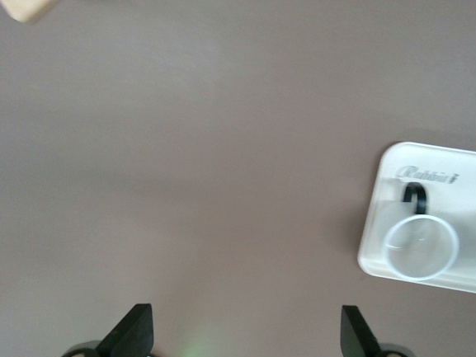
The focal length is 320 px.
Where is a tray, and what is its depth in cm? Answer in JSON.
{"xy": [468, 185], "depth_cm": 47.4}
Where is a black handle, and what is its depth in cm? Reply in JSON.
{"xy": [415, 189], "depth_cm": 43.4}
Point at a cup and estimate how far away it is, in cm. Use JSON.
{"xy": [421, 245], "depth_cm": 50.6}
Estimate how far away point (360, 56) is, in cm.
44.4
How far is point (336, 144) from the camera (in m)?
0.483
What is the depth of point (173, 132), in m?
0.506
